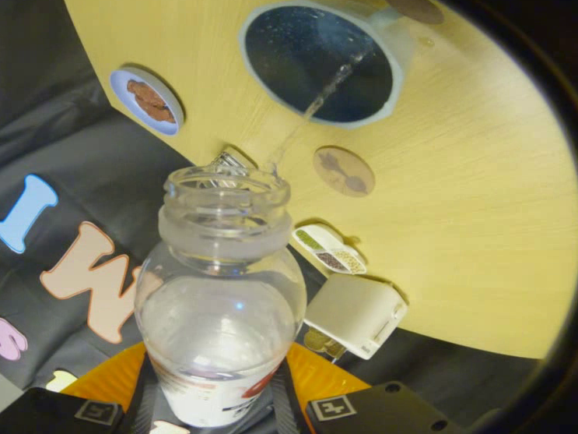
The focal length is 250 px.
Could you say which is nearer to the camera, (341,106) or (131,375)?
(131,375)

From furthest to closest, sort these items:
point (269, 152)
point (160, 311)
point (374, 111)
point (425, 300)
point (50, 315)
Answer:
point (50, 315) → point (425, 300) → point (269, 152) → point (374, 111) → point (160, 311)

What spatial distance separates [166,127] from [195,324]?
0.527 metres

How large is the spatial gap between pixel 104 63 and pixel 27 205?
0.630 metres

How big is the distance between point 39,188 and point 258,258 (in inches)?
36.82

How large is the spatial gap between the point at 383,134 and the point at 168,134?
0.442 metres

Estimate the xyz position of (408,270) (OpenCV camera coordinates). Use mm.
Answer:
(214, 96, 401)

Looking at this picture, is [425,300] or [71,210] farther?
[71,210]

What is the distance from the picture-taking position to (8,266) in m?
0.466

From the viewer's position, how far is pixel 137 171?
0.685 meters

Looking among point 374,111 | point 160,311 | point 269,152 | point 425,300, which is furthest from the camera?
point 425,300

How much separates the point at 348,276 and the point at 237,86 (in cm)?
47.6

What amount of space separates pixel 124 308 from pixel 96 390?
0.759 meters

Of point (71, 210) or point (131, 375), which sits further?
point (71, 210)

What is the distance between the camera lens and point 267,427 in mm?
650

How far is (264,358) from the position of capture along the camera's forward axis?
0.264 feet

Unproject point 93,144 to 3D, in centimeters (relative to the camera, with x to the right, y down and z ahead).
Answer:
(-61.0, -30.1, 62.8)

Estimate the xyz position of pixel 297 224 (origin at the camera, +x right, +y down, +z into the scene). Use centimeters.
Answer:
(1.9, 1.9, 56.2)

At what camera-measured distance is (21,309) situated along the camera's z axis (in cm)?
46.2

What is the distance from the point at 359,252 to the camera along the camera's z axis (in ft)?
1.569

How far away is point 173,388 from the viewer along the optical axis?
82 millimetres

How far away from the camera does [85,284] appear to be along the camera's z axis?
0.586 m

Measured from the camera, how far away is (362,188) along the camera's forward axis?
1.050ft
